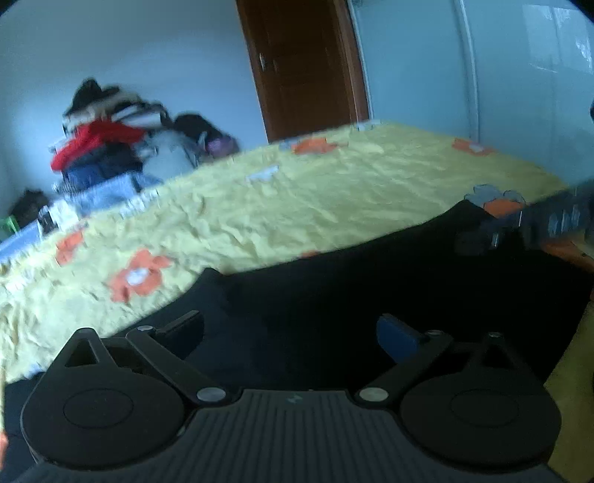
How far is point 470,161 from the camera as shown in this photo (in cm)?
37.3

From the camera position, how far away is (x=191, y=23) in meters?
1.61

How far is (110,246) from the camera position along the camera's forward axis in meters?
0.39

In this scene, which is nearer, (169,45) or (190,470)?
(190,470)

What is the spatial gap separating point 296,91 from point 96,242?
222.1cm

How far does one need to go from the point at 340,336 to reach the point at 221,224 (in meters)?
0.24

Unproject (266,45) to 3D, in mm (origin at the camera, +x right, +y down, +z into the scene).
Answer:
(-230, -1724, 1867)

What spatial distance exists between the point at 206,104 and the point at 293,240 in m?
2.23

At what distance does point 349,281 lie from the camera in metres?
0.21

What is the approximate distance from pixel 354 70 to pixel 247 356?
1.52 m

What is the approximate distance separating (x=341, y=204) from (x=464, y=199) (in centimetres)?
15.6

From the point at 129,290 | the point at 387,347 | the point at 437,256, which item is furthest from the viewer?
the point at 129,290

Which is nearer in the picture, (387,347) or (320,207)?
(387,347)

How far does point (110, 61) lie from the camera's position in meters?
1.52

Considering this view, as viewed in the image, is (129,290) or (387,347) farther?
(129,290)

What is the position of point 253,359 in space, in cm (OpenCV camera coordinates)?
(-2.5, 6.7, 16.0)

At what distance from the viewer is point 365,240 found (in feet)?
0.87

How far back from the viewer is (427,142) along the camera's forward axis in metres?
0.46

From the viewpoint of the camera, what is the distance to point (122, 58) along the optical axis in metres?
1.55

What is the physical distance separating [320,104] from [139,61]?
1657mm

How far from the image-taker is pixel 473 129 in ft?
2.38

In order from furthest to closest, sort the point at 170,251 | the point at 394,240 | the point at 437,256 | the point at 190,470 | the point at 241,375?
the point at 170,251
the point at 394,240
the point at 437,256
the point at 241,375
the point at 190,470

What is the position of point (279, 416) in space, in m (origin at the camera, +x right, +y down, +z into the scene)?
(-0.003, 0.036, 0.053)
